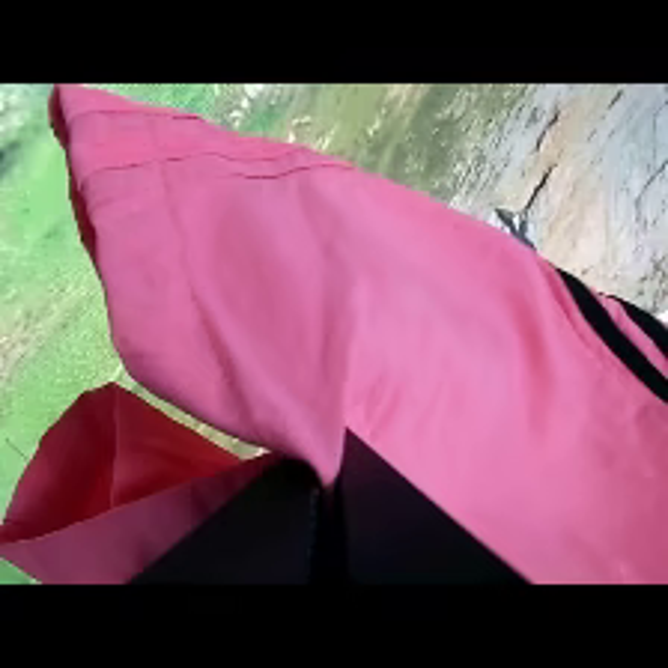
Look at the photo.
Is the point at (418,111) less than 68 cm away from where the picture was taken? (Y/N)
=> Y
Which lies at the greater depth: the point at (532,129) or the point at (332,138)?
=> the point at (532,129)
Looking at this photo, what's the depth of the point at (612,102)? Round it.
=> 35 cm
Using depth, how far is the point at (332,138) from the point at (418,111)? Round it.
=> 4 cm
Depth reading at the point at (25,257)? Round it.
=> 24 cm
What distance is the point at (19,454) from the camera at? Round it.
=> 26 cm
